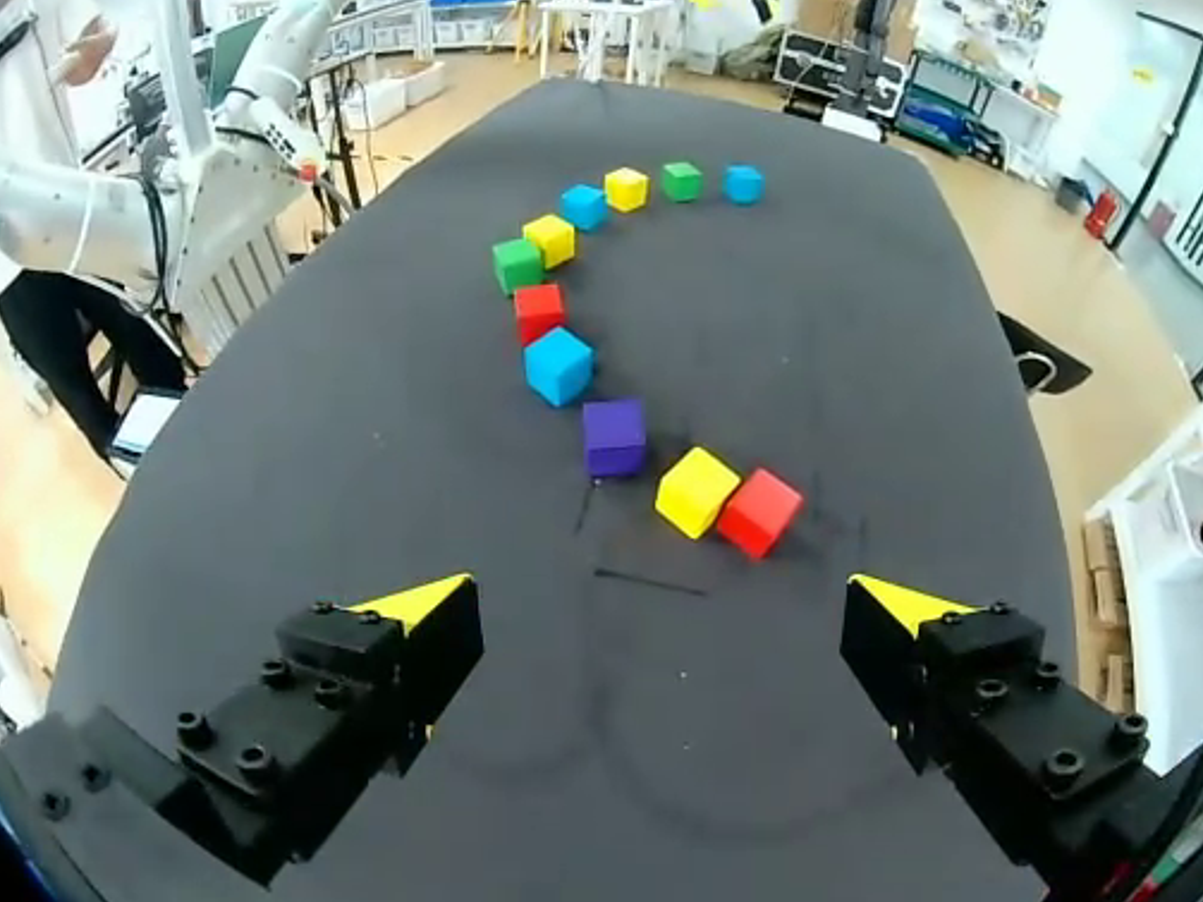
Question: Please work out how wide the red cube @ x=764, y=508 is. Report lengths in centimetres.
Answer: About 3.0cm across.

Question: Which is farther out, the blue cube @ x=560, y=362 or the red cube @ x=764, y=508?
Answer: The blue cube, it's more distant.

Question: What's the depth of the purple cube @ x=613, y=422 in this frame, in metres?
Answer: Roughly 0.267m.

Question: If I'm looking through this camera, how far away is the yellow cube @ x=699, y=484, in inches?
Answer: About 9.8in.

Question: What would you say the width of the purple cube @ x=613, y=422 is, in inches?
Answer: I'd put it at 1.3in.

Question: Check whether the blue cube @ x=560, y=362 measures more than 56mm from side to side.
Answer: no

